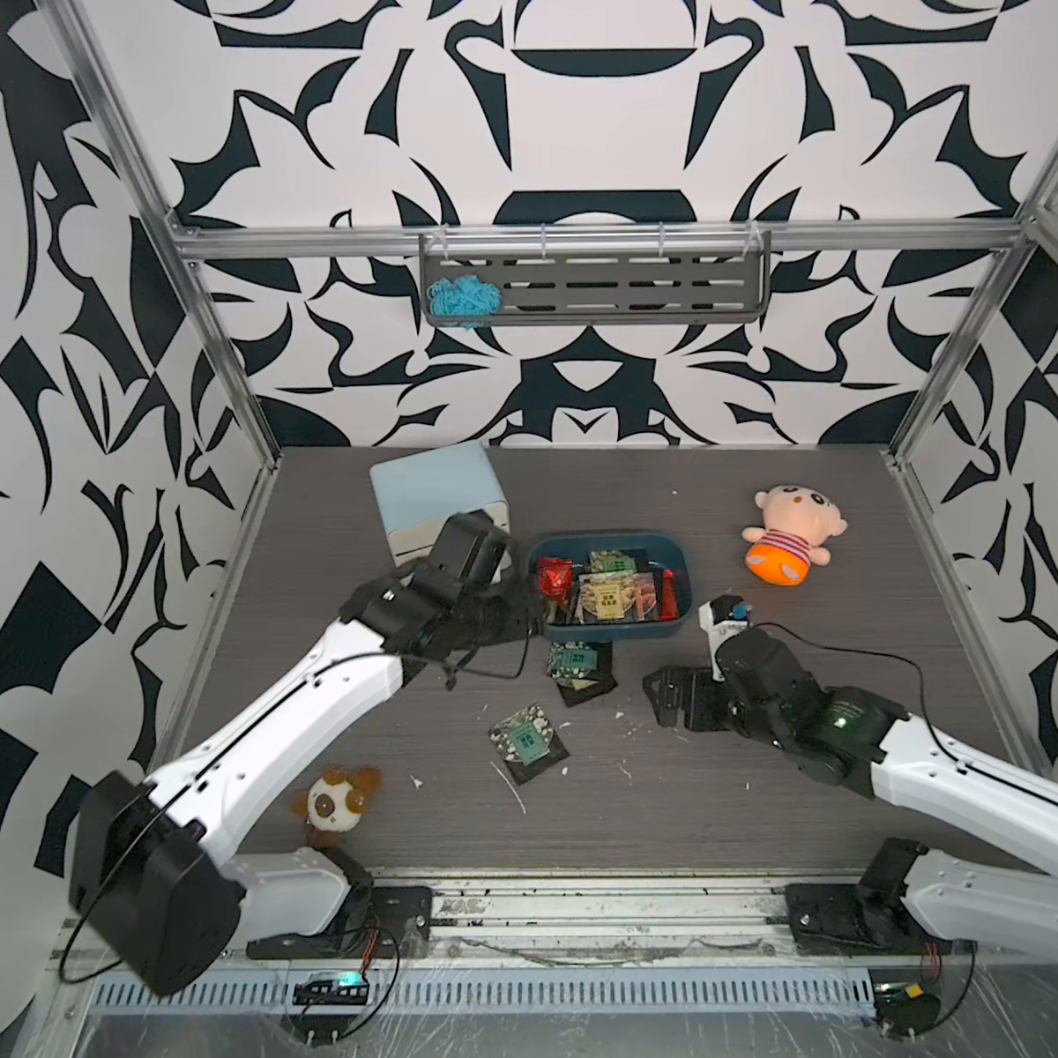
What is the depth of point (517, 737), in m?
0.885
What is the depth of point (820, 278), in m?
1.007
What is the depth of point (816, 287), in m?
1.020
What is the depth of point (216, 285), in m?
1.006
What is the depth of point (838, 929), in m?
0.739
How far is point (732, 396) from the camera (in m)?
1.179
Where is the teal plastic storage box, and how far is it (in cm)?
(585, 584), 97.5 cm
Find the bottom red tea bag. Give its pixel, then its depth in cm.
(668, 612), 98.8 cm
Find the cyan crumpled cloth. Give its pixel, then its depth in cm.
(463, 300), 92.1 cm
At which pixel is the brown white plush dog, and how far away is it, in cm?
(332, 805), 80.4 cm
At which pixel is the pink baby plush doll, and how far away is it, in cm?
(799, 521), 102.5 cm
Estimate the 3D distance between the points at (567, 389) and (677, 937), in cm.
82.5
